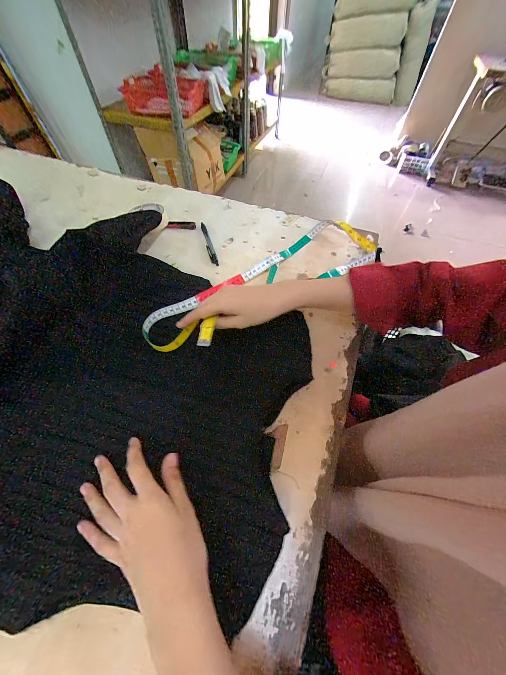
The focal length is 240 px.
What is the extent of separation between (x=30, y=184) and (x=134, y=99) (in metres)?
0.923

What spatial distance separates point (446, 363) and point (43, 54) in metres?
2.059

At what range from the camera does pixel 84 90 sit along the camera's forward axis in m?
1.229

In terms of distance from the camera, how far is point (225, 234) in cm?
50.9

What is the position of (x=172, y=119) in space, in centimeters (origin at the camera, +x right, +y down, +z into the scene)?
(-38.3, -103.7, 113.4)

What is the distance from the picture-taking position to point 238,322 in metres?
0.319

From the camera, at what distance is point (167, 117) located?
3.710 ft

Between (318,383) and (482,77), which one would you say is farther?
(482,77)

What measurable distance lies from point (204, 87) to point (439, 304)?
170.5 cm

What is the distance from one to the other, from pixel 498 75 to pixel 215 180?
2102 mm

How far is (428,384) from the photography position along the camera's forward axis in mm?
318

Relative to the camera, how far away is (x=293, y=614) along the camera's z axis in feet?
0.722

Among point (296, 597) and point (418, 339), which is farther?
point (418, 339)

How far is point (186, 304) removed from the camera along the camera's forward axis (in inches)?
15.05

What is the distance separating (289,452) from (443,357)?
0.234m

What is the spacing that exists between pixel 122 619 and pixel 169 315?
334 mm

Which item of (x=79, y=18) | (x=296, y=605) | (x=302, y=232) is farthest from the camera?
(x=79, y=18)

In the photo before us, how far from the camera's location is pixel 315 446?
0.970 feet

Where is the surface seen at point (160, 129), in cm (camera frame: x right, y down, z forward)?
(-47.5, -106.1, 121.8)

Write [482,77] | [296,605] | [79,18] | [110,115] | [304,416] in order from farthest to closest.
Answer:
[482,77]
[110,115]
[79,18]
[304,416]
[296,605]

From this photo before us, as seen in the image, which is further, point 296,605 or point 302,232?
point 302,232

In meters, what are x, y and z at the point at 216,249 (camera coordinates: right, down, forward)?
(-0.074, -0.177, 0.481)

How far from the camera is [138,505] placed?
0.223 meters
